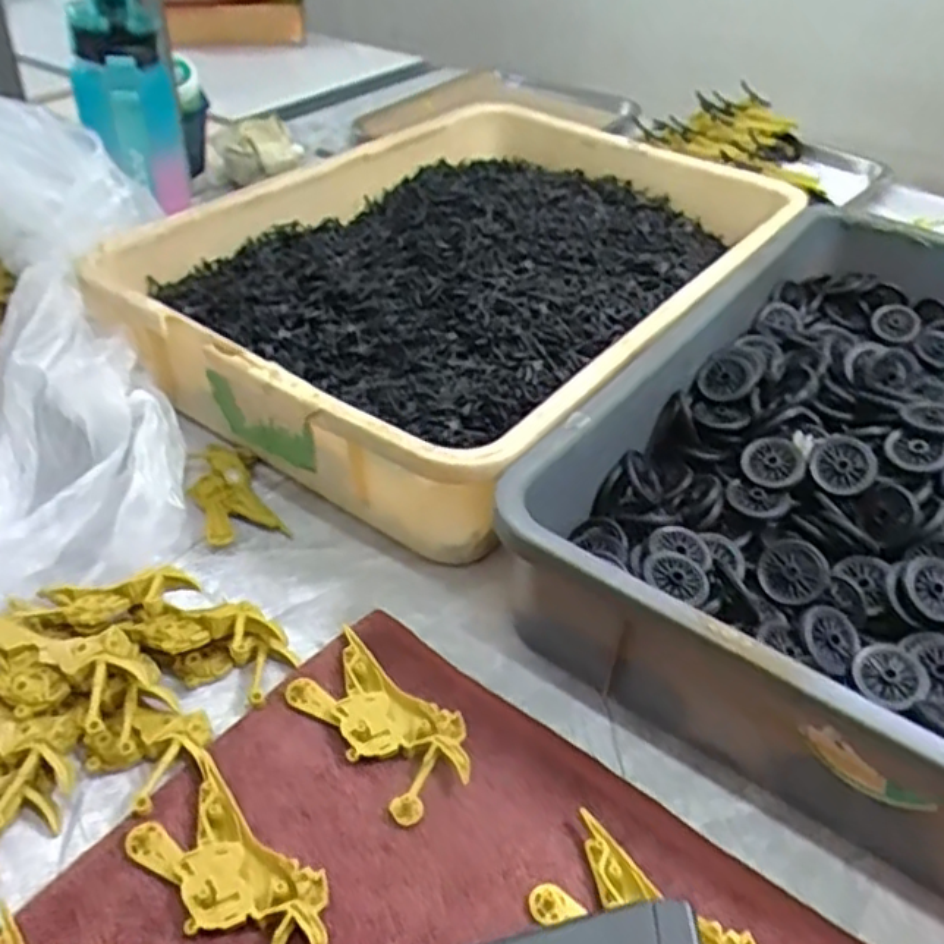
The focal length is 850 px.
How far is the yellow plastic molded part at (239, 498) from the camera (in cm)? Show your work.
Edges: (208, 445), (289, 536)
Physical size ≈ 7.8 cm
Apparent size = sqrt((289 - 208)^2 + (536 - 445)^2) = 122 px
Distance from the camera = focal length * physical size / apparent size = 850 * 7.8 / 122 = 54.3 cm
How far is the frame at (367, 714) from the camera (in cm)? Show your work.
Edges: (342, 633), (470, 773)
Physical size ≈ 9.3 cm
Apparent size = sqrt((470 - 342)^2 + (773 - 633)^2) = 190 px
Distance from the camera = focal length * physical size / apparent size = 850 * 9.3 / 190 = 41.6 cm
